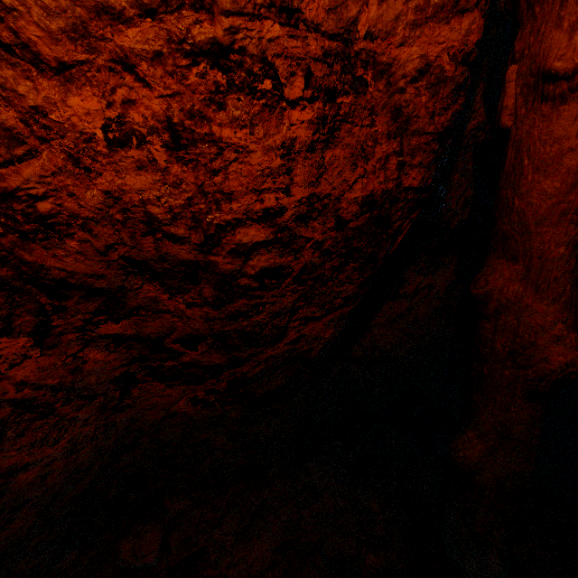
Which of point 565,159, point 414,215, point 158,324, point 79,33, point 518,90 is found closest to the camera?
point 79,33

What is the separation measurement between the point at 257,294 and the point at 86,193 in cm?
80

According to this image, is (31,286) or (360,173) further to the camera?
(360,173)

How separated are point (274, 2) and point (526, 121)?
1.01 metres

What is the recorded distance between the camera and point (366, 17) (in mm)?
1146

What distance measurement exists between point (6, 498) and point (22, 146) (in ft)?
4.87

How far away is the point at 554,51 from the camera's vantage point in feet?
3.23

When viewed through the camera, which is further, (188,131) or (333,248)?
(333,248)

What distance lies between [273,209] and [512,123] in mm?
1016

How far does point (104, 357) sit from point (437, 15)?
215cm

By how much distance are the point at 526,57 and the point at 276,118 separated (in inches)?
37.7

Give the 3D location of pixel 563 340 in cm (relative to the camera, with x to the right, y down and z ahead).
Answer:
(105, 20, 111)

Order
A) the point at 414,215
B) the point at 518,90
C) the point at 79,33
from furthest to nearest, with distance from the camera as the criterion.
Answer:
the point at 414,215 > the point at 518,90 > the point at 79,33

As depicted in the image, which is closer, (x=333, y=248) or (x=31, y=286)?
(x=31, y=286)

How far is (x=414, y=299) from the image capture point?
2.25 meters

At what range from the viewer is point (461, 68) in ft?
4.15

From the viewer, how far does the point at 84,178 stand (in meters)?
1.08

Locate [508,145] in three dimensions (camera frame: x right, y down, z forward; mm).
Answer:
(884, -578, 1166)

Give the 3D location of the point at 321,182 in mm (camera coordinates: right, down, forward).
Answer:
(146, -483, 1314)

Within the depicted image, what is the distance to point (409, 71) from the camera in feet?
4.17

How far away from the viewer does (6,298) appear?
1141mm

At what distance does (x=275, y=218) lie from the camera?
50.6 inches

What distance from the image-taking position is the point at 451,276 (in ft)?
7.68
